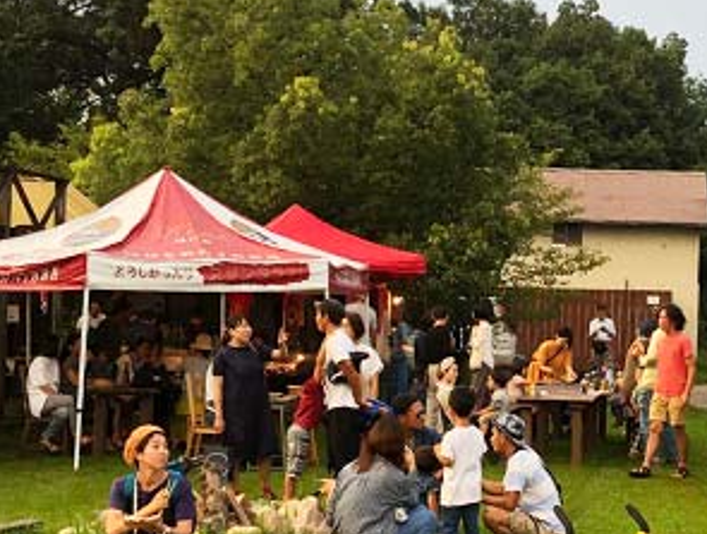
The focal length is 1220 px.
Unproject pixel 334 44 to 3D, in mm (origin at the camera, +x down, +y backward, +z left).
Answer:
(-3426, -19179, 262)

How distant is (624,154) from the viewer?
1563 inches

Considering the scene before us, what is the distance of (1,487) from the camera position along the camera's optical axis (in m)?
11.4

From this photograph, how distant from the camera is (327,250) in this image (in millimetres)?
14685

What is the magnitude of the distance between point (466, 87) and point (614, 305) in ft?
42.1

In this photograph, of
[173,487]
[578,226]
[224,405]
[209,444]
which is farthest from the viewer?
[578,226]

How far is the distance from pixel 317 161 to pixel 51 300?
4.44 meters

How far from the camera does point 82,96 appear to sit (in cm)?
3686

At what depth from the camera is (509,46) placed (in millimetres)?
41707

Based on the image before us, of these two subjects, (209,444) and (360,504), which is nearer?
(360,504)

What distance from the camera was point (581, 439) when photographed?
13032 millimetres

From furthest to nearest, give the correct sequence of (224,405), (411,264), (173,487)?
1. (411,264)
2. (224,405)
3. (173,487)

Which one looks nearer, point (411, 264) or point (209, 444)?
point (209, 444)

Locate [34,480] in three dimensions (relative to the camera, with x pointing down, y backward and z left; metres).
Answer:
(1.99, -11.88, 2.93)

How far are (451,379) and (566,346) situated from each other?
5.01 m

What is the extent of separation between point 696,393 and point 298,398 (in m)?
14.5

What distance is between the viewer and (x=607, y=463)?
1319 centimetres

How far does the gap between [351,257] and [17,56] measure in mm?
23280

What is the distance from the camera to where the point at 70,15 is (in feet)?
116

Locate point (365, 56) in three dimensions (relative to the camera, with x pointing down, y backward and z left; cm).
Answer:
(-329, -1939, -22)

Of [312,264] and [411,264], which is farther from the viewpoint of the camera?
[411,264]

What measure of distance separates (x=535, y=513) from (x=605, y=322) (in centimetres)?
1598

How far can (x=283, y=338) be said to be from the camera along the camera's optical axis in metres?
15.4
